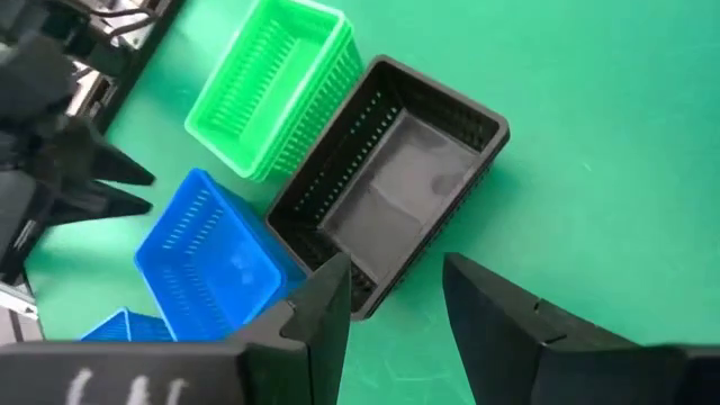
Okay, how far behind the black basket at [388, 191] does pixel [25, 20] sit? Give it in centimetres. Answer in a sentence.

Compared with the black basket at [388, 191], pixel [25, 20] is farther from the lens by 11.4cm.

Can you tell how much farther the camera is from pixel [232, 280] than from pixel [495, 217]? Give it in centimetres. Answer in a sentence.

Relative to the camera, pixel [232, 280] is deeper than pixel [495, 217] by 9.8cm.

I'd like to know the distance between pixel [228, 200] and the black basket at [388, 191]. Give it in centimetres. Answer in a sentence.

The distance of pixel [228, 200] from the black basket at [388, 191] is about 14.2cm.

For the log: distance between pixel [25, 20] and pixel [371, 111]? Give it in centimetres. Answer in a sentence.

Going straight from pixel [25, 20] to pixel [371, 111] covers 43.9cm.

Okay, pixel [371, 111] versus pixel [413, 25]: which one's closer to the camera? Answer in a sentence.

Checking pixel [371, 111] against pixel [413, 25], the one with less depth is pixel [371, 111].

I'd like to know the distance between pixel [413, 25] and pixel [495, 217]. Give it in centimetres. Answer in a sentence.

The vector from pixel [413, 25] to pixel [495, 217] has a length of 19.7cm.

